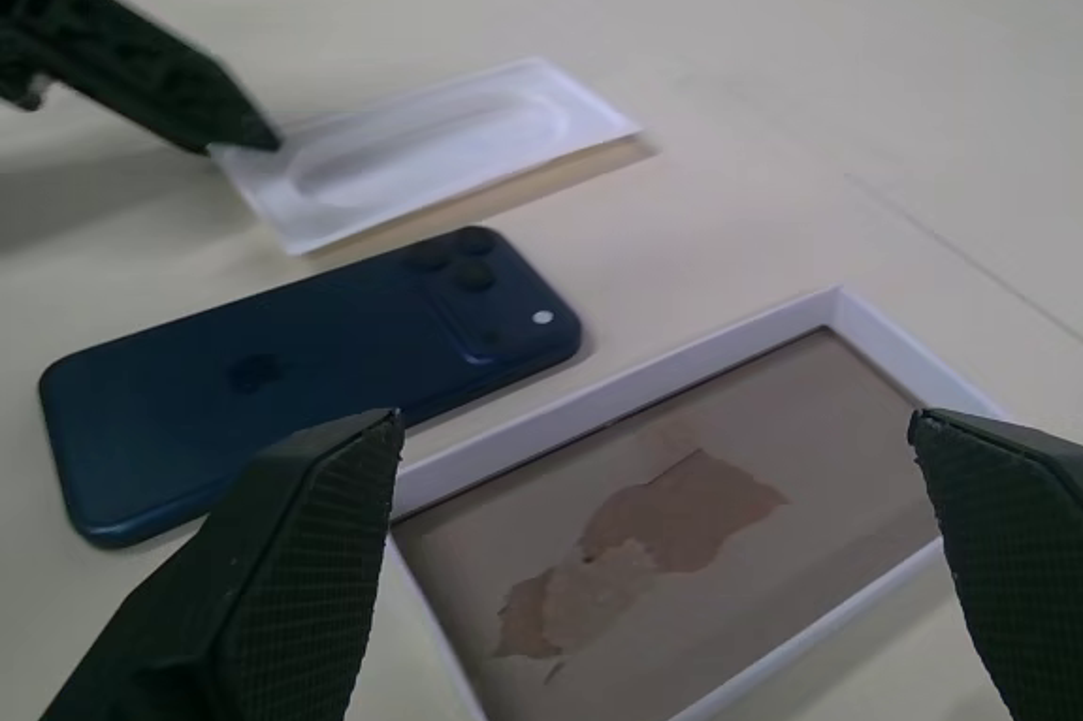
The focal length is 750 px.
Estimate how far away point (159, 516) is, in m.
0.199
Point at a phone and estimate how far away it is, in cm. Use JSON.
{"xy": [462, 337], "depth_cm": 24.5}
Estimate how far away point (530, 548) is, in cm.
19.6
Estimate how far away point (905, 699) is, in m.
0.168
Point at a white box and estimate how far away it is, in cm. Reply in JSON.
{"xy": [914, 369], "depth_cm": 24.1}
